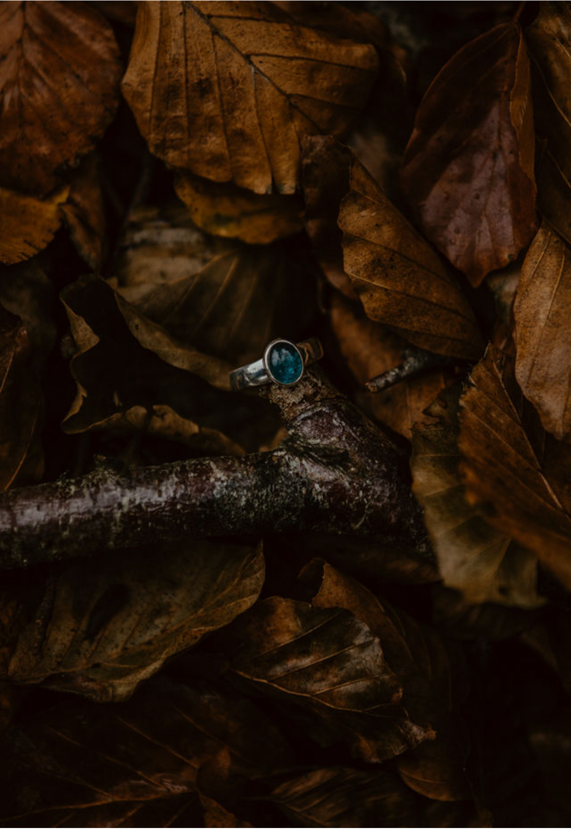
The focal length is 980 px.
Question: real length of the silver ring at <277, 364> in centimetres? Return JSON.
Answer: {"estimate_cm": 2.1}

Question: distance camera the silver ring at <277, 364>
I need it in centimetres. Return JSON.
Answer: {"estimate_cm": 20.7}

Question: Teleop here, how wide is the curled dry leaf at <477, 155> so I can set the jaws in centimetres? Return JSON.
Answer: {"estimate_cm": 2.6}

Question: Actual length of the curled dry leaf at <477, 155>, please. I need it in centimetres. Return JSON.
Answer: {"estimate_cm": 5.2}

